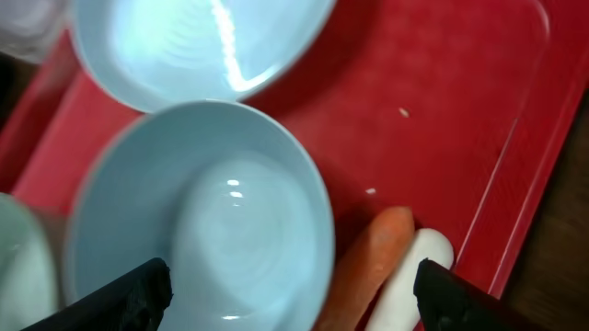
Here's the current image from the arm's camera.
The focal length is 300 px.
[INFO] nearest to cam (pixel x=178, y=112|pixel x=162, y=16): pixel x=178, y=112
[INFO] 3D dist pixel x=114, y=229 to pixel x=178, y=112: 6.7 cm
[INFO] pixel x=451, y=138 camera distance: 15.2 cm
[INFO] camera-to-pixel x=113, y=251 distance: 14.5 cm
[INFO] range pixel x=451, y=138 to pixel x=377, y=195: 4.7 cm
